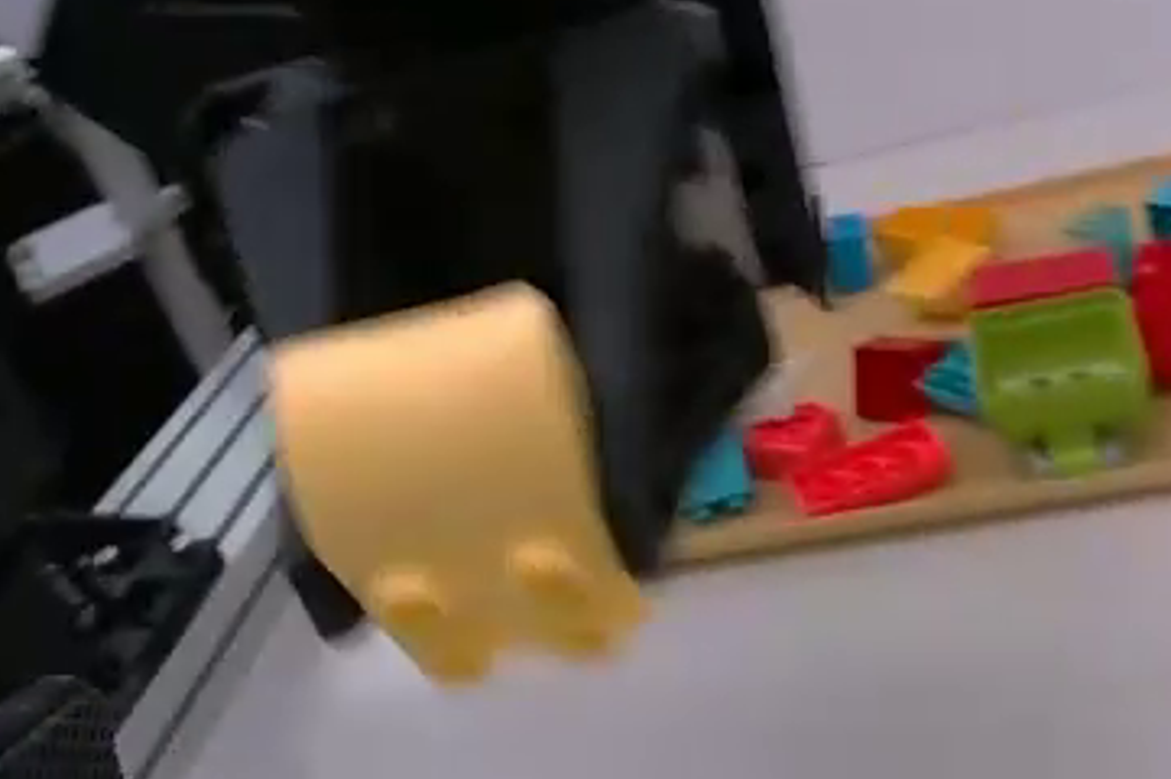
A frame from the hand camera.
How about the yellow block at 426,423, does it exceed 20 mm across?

yes

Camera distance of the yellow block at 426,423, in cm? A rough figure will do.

14 cm

